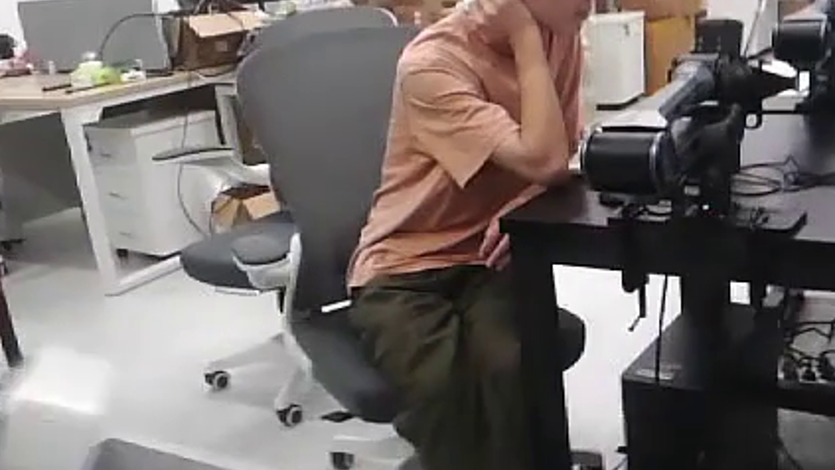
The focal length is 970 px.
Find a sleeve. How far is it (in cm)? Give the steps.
Position in the image: (458, 125)
Edge pixels: (417, 147), (479, 83)
Span in pixels = √((479 - 417)² + (147 - 83)²) = 89 px
Physical span ≈ 15.5 cm
Depth = focal length · physical span / span in pixels = 970 · 15.5 / 89 = 168.9 cm
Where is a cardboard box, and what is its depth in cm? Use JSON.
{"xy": [670, 36], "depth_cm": 516.0}
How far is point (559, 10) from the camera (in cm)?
154.5
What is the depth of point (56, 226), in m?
4.152
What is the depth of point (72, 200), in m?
4.001
